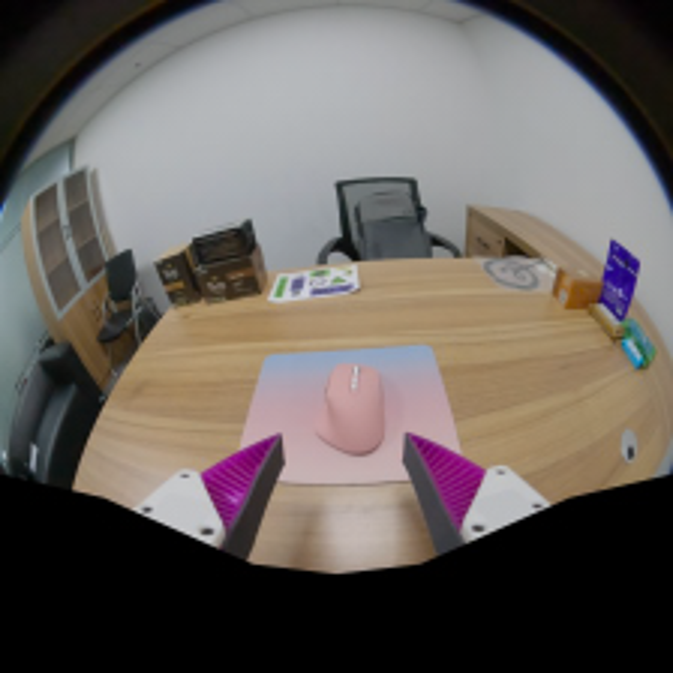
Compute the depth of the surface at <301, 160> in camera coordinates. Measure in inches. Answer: I'd say 54.5in.
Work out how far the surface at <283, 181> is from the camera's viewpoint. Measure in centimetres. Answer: About 147.2cm from the camera.
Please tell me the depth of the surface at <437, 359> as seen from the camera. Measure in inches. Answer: Its depth is about 14.5in.
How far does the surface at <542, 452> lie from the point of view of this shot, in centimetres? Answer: Maybe 21.7cm.
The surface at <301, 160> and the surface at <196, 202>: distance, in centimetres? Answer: I get 81.4cm.
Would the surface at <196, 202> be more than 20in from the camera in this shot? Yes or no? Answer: Yes.
